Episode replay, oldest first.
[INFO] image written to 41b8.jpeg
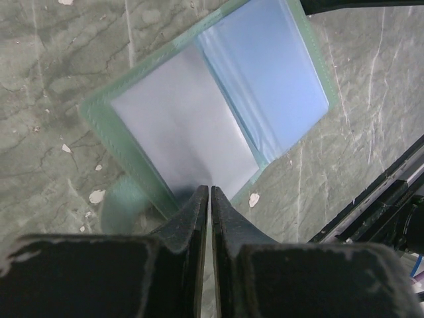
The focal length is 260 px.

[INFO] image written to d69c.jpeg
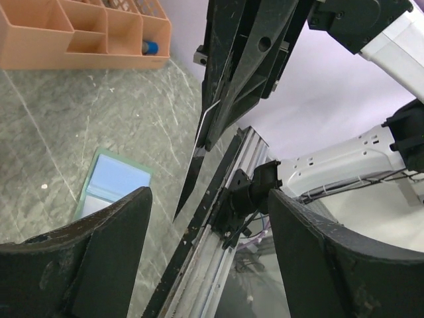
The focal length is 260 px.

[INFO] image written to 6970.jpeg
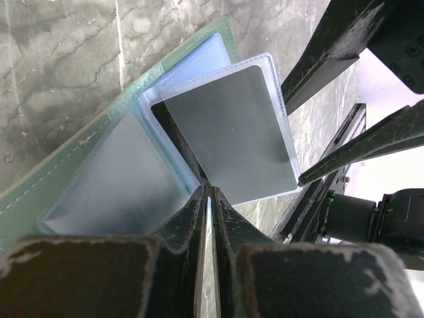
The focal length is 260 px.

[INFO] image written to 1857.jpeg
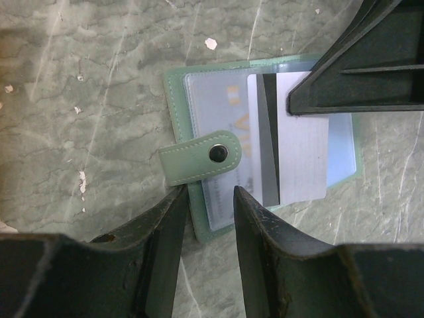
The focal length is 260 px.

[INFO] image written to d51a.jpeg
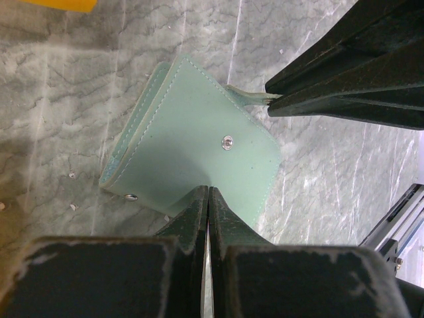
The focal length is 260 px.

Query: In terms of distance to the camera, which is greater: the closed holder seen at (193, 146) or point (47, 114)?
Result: The closed holder seen at (193, 146)
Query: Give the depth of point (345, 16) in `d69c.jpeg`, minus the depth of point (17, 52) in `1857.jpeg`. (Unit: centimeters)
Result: 11.4cm
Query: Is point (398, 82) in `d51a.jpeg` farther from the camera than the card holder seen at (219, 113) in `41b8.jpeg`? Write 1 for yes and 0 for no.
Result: 0
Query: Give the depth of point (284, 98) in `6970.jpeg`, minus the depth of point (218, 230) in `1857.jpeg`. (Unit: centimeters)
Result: -4.3cm
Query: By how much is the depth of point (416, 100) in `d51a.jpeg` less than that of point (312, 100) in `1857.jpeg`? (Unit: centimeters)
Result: 6.3cm
